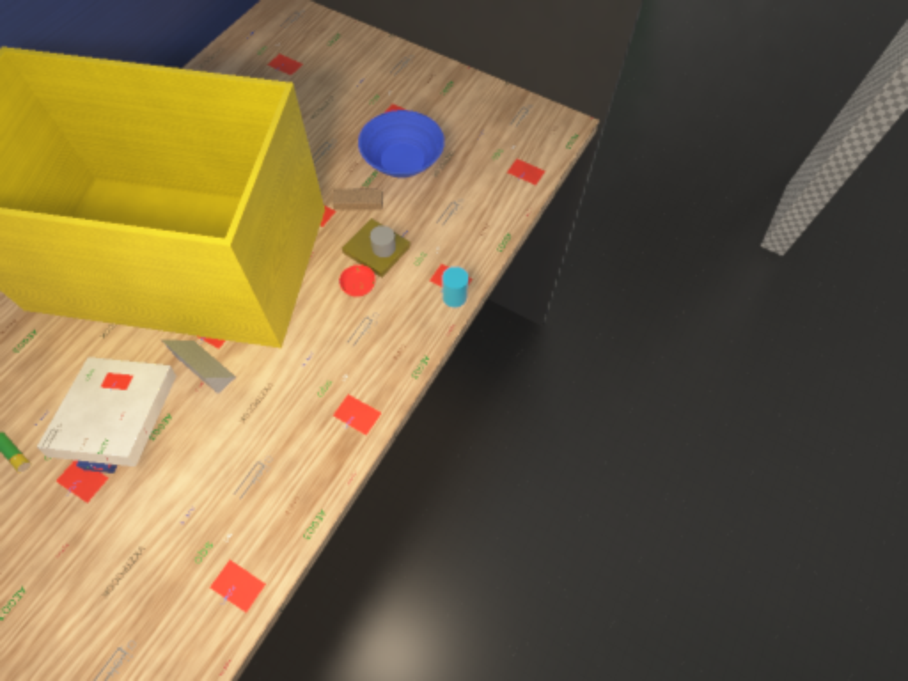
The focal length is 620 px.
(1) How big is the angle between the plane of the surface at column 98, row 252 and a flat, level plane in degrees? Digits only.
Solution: 90
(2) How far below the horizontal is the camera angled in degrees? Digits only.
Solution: 63
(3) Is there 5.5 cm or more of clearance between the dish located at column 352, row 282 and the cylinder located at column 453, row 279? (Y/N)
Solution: Y.
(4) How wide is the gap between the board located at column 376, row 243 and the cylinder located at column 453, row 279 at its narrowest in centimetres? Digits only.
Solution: 9.5
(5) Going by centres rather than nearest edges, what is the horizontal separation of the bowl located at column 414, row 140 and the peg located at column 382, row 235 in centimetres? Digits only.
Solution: 20.0
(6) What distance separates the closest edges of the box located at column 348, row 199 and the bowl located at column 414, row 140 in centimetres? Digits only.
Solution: 2.6
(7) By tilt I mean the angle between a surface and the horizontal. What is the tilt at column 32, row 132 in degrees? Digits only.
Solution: 90
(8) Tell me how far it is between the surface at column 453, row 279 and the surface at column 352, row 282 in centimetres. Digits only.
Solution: 17.1
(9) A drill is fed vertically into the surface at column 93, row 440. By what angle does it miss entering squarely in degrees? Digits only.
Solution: 10
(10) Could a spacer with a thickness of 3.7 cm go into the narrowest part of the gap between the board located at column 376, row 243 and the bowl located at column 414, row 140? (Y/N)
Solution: Y.
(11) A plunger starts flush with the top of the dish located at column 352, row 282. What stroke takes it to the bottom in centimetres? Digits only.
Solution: 1.3
